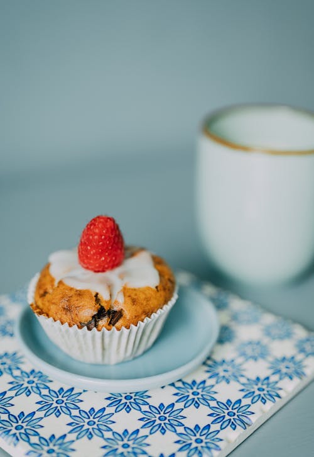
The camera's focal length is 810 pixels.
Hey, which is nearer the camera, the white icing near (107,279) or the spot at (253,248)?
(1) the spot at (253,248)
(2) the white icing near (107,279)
2
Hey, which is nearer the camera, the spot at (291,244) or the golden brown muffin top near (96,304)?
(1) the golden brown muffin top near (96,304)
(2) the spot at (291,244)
1
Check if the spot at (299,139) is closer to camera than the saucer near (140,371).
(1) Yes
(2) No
2
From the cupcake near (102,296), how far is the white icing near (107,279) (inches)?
0.5 in
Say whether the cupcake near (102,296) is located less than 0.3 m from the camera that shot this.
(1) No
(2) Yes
1
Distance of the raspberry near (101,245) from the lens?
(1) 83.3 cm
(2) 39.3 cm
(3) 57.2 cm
2
